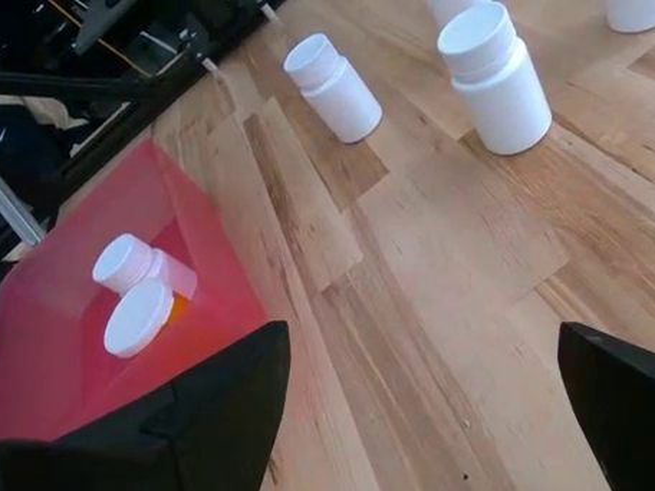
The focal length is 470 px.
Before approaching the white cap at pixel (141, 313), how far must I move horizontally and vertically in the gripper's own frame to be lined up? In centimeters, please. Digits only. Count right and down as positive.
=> [-14.2, 5.9]
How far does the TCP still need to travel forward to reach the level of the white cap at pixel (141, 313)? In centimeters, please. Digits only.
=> 12.5
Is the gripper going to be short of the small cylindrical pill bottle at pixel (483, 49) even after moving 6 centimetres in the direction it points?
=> Yes
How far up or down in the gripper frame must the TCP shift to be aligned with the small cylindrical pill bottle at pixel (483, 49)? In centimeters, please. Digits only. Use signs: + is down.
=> -7.1
